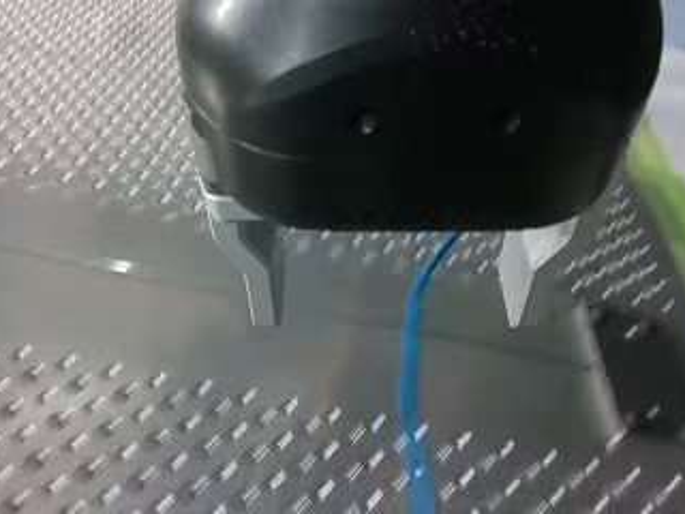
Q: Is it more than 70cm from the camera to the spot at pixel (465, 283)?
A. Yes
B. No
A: B. No
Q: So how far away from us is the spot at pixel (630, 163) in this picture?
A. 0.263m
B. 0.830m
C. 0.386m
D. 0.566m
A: D. 0.566m
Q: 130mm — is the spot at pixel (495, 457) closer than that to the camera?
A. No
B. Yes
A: A. No
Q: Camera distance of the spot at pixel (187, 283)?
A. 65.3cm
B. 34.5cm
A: B. 34.5cm
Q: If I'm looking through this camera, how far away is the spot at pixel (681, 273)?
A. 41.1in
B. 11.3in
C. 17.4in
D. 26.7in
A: C. 17.4in
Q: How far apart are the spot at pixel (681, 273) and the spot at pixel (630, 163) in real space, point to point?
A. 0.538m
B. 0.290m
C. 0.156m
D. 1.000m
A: C. 0.156m
